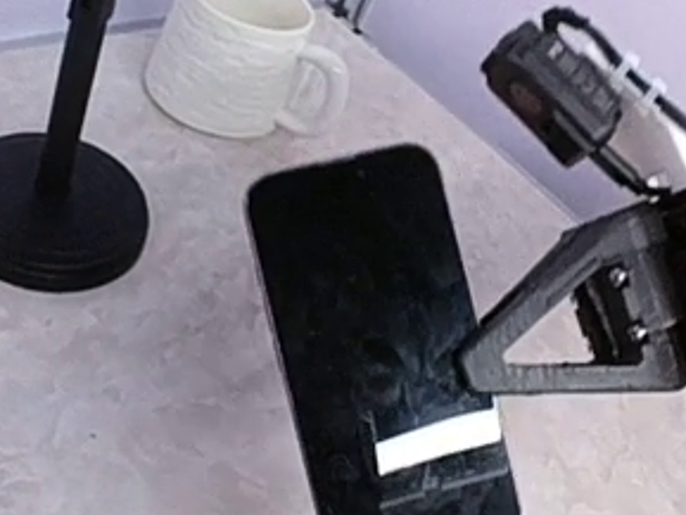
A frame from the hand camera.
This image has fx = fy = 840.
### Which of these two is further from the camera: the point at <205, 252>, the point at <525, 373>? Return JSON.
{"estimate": "point at <205, 252>"}

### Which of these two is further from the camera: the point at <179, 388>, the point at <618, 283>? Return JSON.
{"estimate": "point at <179, 388>"}

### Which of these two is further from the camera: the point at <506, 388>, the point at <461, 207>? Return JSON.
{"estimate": "point at <461, 207>"}

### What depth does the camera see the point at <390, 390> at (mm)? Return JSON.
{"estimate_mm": 278}

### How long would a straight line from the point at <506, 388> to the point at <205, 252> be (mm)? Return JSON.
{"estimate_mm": 235}

